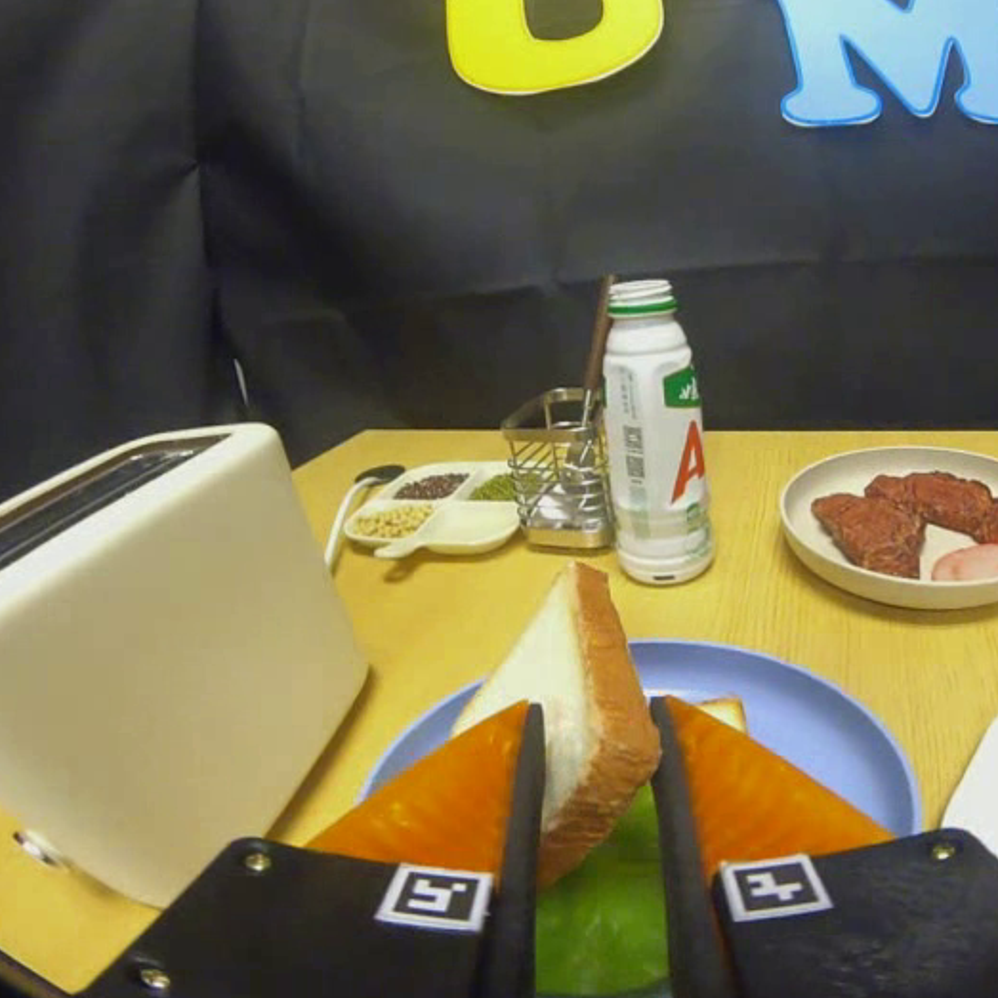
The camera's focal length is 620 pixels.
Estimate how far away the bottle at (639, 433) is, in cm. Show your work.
Real size ≈ 5.6 cm
Edges: (606, 437), (701, 427)
Size in pixels = √((701 − 606)² + (437 − 427)²) = 96 px
Depth = focal length × real size / size in pixels = 620 × 5.6 / 96 = 36.2 cm
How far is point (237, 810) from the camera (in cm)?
17.4
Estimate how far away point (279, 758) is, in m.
0.21
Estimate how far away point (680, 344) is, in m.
0.35
